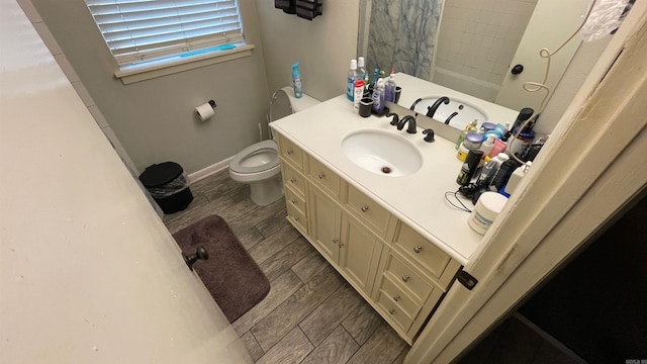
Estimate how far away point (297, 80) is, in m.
1.808
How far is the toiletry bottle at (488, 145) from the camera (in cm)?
97.7
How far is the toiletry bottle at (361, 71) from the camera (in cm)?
139.6
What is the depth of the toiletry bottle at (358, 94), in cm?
135.7
